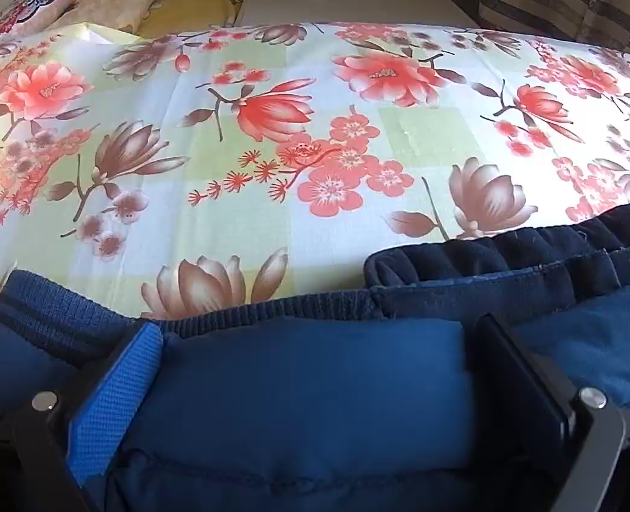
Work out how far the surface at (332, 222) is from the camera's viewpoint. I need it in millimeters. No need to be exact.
About 177mm
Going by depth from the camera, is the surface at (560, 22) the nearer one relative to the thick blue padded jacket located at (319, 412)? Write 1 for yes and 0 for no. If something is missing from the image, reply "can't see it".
0
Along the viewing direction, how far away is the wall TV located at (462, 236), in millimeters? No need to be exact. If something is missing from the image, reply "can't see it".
can't see it
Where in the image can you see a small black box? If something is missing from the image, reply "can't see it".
can't see it
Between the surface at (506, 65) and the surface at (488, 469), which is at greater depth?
The surface at (506, 65)
